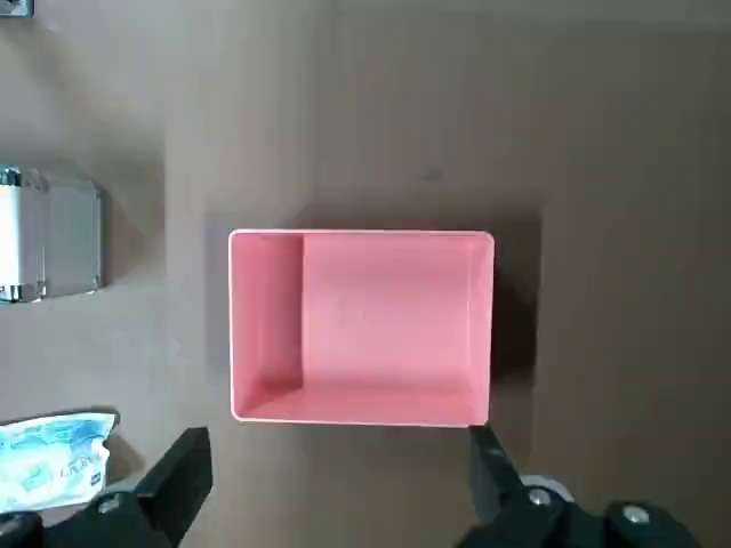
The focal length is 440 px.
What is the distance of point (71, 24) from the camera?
54.3 centimetres

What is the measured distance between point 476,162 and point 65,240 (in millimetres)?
484

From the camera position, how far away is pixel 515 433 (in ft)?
1.825

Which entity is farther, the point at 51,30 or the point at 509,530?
the point at 51,30

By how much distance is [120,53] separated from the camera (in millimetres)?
541

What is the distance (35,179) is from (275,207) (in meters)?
0.247

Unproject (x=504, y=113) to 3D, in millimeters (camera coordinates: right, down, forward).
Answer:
(163, -193, 524)

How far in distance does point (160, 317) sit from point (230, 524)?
11.39 inches

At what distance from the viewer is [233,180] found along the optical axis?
0.544m

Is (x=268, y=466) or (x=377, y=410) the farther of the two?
(x=268, y=466)

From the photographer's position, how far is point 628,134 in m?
0.525

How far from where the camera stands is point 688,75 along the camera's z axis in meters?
0.519

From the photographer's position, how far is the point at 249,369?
515mm

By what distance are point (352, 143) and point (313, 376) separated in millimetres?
295

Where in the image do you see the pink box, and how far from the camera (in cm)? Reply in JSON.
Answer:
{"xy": [362, 331], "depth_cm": 56.3}

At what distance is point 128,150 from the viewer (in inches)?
21.56

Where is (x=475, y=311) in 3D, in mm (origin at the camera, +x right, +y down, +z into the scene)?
(128, 42, 523)

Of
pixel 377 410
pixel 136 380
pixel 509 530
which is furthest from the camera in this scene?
pixel 136 380
